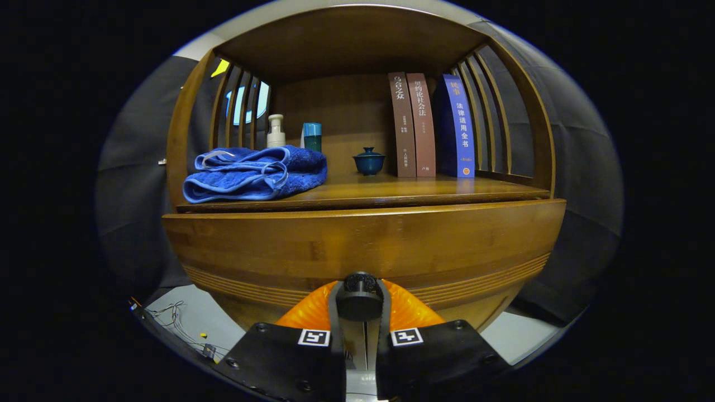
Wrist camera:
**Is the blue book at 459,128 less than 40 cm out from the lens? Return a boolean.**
true

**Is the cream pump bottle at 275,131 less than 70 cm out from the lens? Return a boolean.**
true

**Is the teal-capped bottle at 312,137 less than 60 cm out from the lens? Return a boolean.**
true

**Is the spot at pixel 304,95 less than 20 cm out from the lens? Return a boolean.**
false

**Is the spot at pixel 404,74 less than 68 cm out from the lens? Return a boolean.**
true

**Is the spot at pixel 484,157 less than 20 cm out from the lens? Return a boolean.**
false

